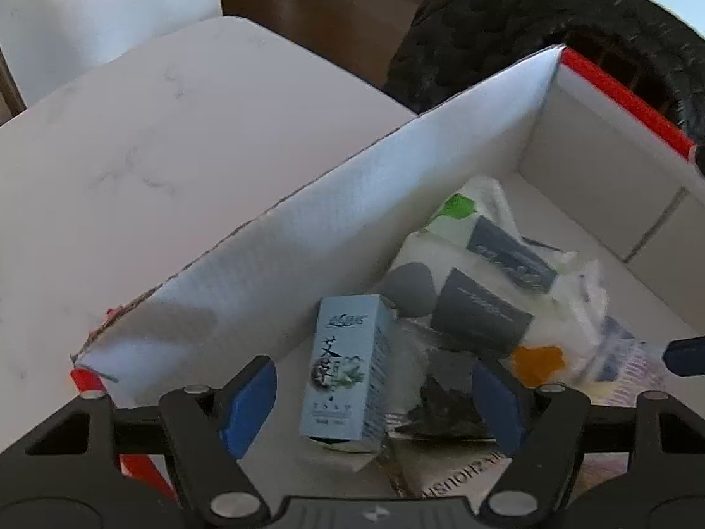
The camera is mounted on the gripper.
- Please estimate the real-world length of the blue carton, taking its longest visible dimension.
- 7.3 centimetres
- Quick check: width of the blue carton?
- 3.6 centimetres
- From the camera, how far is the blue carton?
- 20.3 centimetres
